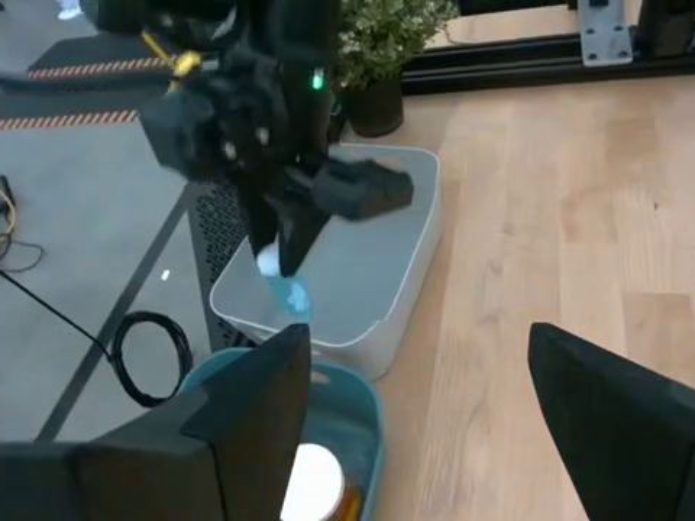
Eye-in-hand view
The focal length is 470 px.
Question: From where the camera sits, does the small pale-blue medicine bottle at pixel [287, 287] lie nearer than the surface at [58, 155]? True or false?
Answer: True

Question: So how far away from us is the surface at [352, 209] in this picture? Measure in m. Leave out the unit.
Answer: 0.242

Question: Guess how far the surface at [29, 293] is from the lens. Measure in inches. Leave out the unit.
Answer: 73.7

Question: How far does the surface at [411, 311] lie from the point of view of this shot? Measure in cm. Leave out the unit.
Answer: 39.2

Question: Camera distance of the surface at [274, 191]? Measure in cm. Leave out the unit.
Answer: 28.5

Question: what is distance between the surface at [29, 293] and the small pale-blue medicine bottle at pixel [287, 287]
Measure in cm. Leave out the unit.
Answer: 191.4

